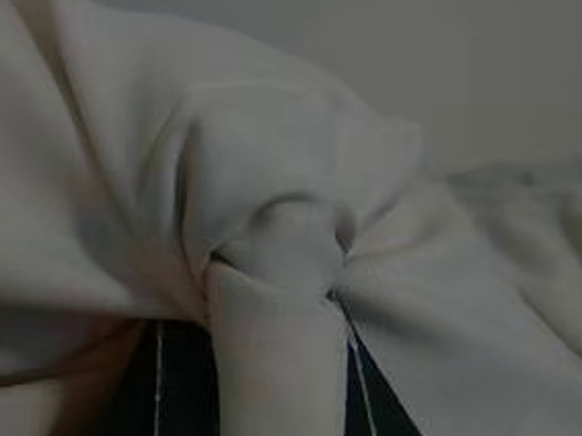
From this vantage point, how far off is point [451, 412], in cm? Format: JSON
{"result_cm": 11.1}
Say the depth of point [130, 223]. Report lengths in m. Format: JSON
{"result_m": 0.093}
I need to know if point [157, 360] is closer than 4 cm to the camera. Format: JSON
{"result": false}
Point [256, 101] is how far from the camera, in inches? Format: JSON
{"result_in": 4.0}
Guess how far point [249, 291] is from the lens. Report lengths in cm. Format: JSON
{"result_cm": 8.0}
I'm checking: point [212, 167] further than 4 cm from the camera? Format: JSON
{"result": true}
